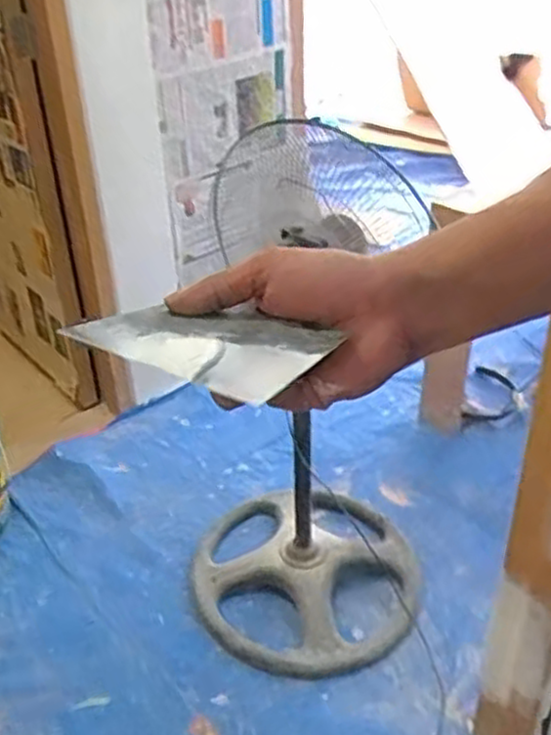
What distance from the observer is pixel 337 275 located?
0.41 metres

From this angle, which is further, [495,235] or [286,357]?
[495,235]

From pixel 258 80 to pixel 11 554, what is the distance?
1413 millimetres

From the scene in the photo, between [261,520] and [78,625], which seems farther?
[261,520]

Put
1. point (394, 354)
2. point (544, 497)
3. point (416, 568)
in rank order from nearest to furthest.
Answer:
point (394, 354) → point (544, 497) → point (416, 568)

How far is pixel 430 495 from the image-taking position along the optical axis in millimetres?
1829

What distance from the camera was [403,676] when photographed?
1446mm

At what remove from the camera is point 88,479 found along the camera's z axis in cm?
186.7

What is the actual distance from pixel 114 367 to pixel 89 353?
0.08 meters

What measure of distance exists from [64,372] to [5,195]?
0.54 meters

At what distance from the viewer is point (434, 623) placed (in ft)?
5.08

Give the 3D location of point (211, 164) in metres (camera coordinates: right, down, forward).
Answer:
(-0.182, -0.575, 2.076)

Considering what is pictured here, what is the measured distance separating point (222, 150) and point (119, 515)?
1037 mm

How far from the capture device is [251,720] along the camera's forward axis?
137.2 cm

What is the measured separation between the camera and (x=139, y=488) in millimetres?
1869

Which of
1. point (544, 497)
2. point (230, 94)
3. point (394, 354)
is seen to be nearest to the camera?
point (394, 354)

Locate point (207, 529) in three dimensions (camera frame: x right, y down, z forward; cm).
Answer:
(-16.3, 38.3, 176.5)

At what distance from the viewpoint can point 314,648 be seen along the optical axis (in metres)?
1.47

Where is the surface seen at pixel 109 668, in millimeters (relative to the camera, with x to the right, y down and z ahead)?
(-327, 591, 1456)

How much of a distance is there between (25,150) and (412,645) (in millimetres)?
1438

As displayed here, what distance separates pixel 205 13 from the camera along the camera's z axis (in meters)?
1.86

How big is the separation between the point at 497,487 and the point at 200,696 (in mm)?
895

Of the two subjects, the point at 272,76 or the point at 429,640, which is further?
the point at 272,76
